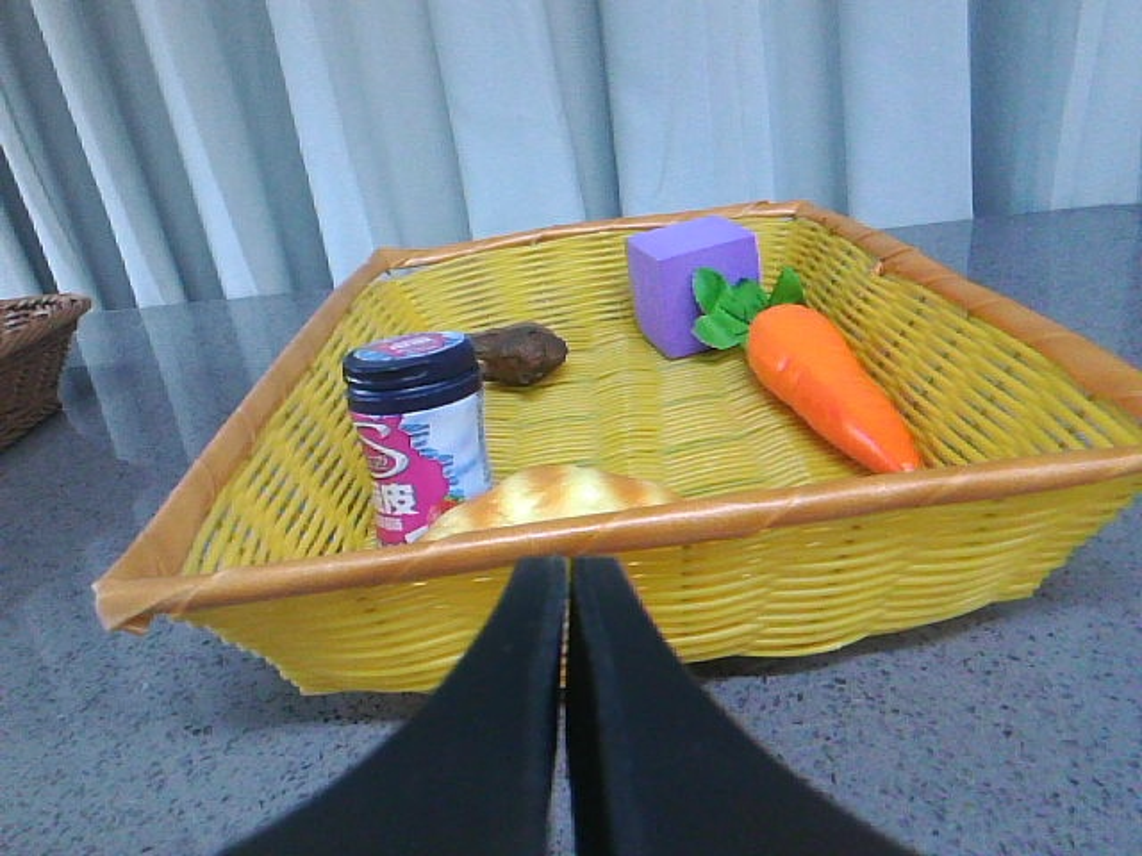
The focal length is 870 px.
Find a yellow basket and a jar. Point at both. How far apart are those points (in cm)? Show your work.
Yellow basket: pixel (791, 553), depth ≈ 21.8 cm
Jar: pixel (414, 384), depth ≈ 28.0 cm
Gap across the image ≈ 11.4 cm
Depth gap = 28.0 - 21.8 = 6.2 cm
Distance = √(gap across the image² + depth gap²) = √(11.4² + 6.2²) = 13.0 cm
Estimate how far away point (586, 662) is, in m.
0.089
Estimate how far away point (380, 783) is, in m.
0.065
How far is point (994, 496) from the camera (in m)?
0.206
